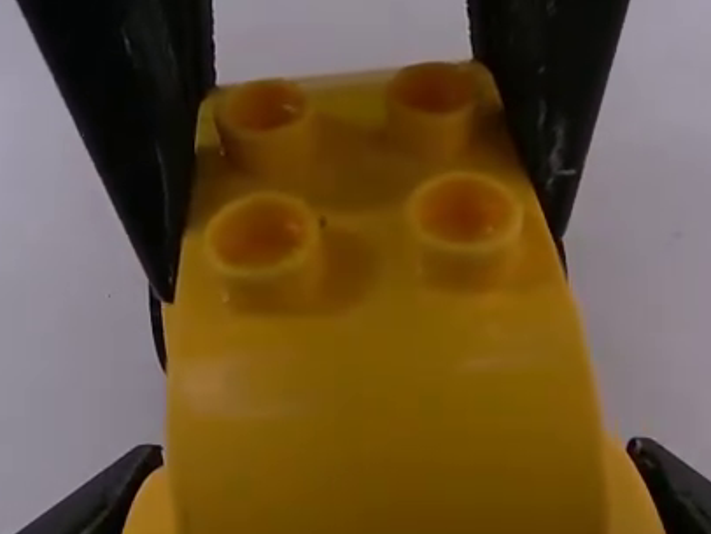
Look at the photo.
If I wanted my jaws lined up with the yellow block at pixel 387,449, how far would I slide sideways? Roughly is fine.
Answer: Left by 1mm.
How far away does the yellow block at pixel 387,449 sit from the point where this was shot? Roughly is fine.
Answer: Around 54mm.
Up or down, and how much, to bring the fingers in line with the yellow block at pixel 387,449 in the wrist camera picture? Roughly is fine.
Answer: Up by 33mm.
